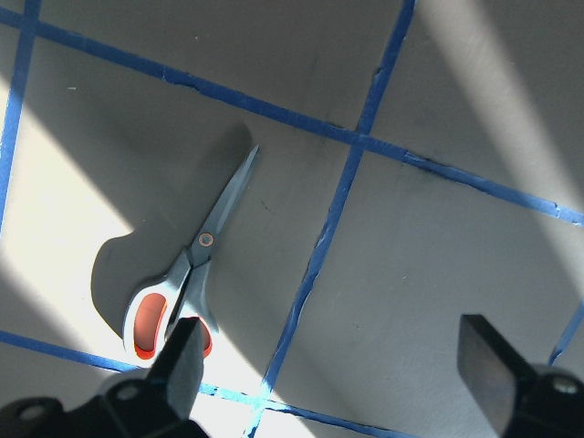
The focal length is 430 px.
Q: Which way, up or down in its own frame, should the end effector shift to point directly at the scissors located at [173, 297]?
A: Down.
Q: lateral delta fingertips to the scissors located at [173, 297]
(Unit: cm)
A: 11.0 cm to the left.
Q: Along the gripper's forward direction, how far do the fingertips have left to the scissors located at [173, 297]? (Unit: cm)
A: Approx. 15.4 cm.
